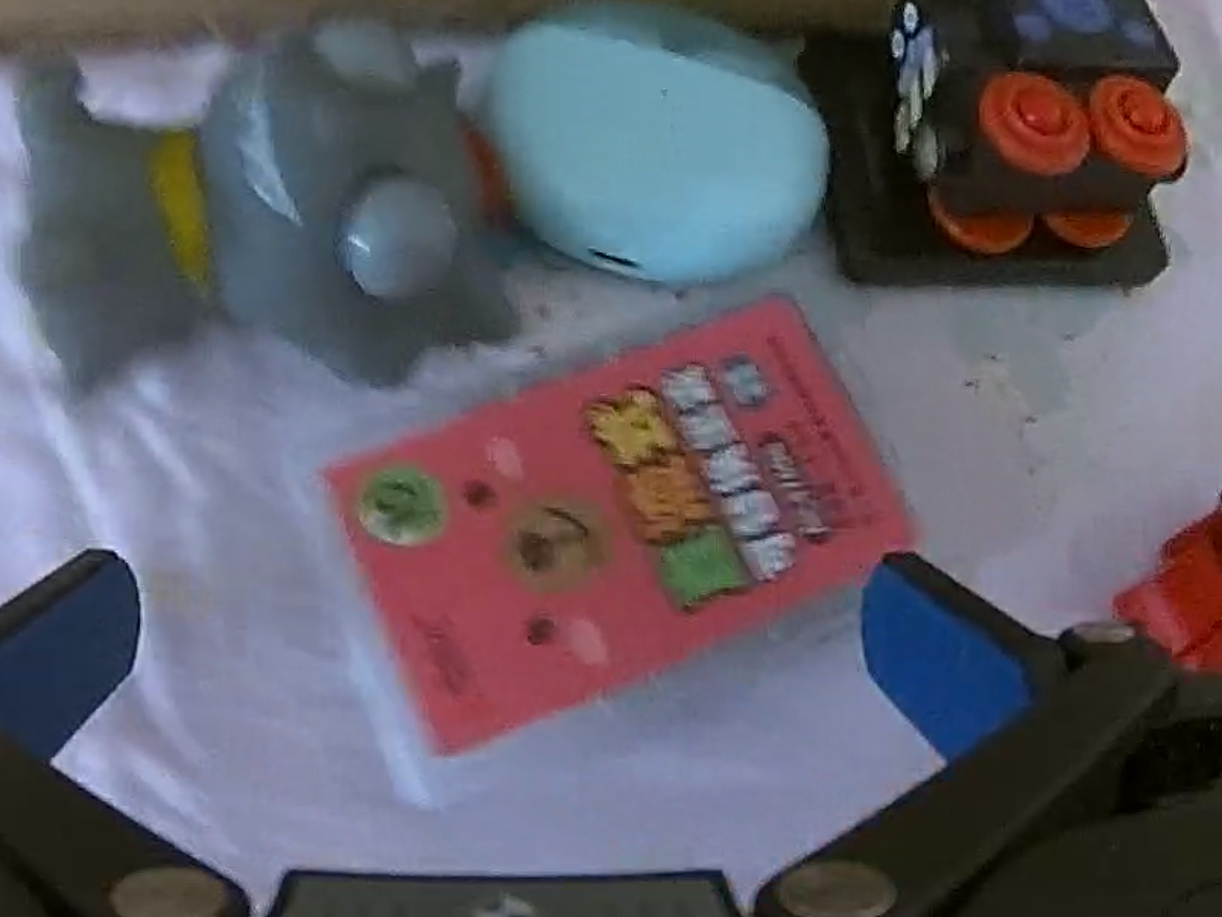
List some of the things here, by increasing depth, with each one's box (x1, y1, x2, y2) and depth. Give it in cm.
1. gray plush toy: [17, 21, 515, 391], 14.9 cm
2. red card box: [324, 297, 910, 756], 15.5 cm

